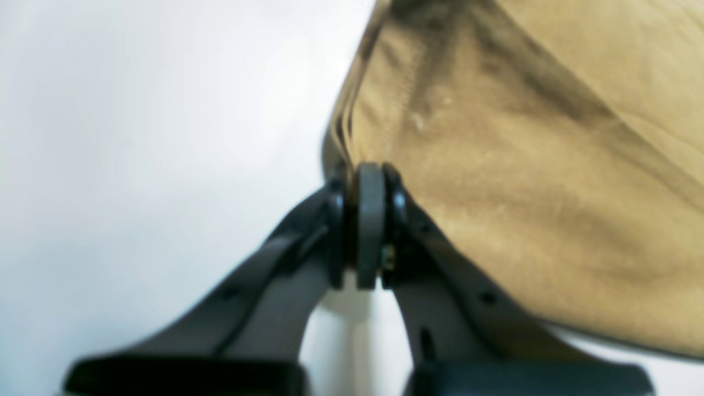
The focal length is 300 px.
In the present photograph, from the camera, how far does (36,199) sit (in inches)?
4.44

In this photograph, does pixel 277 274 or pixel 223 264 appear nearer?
pixel 277 274

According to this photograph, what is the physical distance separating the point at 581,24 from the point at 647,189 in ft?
0.291

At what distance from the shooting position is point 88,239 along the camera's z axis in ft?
0.372

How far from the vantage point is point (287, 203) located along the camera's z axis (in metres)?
0.122

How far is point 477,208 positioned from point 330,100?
79 mm

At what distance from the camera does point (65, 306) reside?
110mm

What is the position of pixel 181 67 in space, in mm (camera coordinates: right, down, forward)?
(-74, -56, 124)

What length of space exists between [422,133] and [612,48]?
0.116m

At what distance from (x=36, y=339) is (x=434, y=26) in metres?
0.204

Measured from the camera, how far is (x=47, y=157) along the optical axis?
0.376 feet

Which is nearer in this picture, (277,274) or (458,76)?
(277,274)

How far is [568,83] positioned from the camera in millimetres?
140

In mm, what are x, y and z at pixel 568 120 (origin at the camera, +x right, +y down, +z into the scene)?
(101, -39, 143)

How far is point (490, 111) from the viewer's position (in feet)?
0.450

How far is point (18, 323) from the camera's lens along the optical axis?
0.107 metres

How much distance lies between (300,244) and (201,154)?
0.070 meters

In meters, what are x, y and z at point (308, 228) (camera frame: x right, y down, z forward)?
(-0.014, 0.008, 0.085)

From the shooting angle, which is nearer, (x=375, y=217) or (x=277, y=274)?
(x=277, y=274)

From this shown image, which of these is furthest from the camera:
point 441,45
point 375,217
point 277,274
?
point 441,45

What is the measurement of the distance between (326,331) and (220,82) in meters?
0.111

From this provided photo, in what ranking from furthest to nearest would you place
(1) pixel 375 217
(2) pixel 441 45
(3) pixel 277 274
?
(2) pixel 441 45
(1) pixel 375 217
(3) pixel 277 274

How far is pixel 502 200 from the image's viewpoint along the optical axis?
0.133 metres
